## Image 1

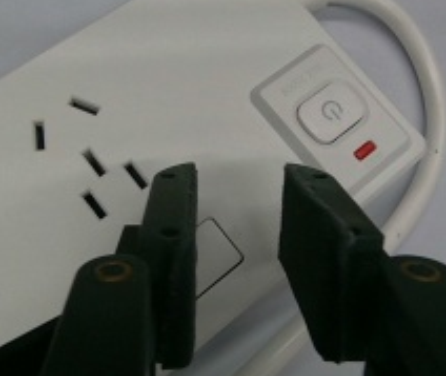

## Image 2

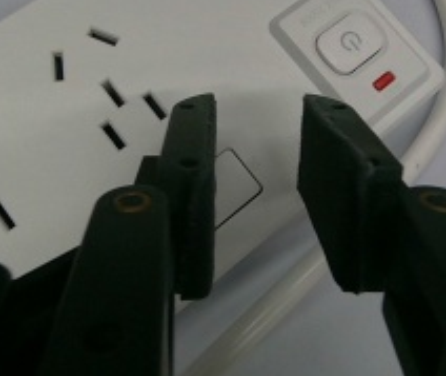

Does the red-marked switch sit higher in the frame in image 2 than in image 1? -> yes
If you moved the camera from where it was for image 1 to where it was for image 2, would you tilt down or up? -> down
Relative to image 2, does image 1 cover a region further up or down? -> up
